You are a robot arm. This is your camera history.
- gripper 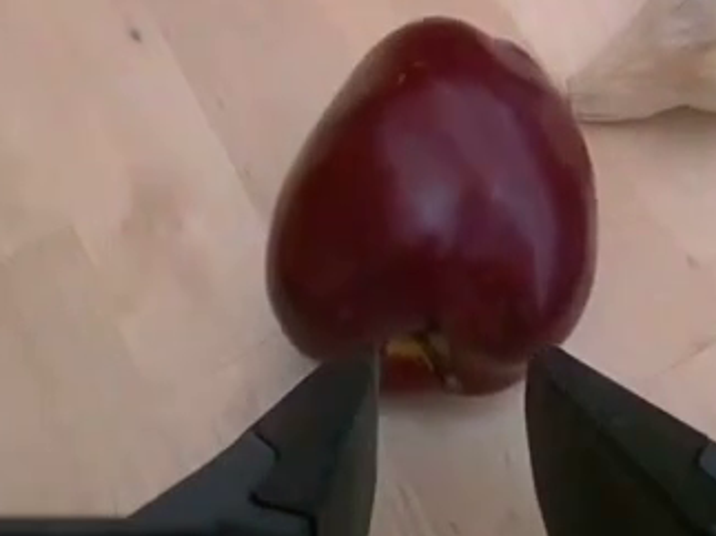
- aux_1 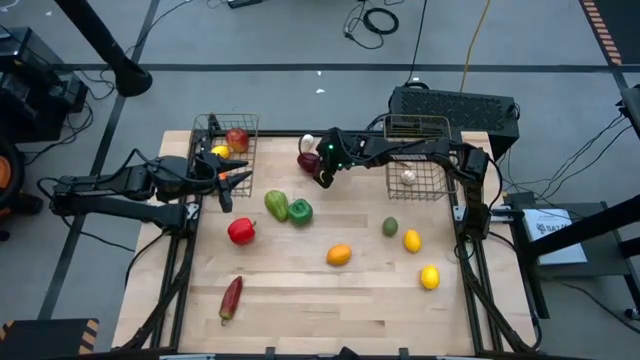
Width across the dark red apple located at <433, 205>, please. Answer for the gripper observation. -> 65 millimeters.
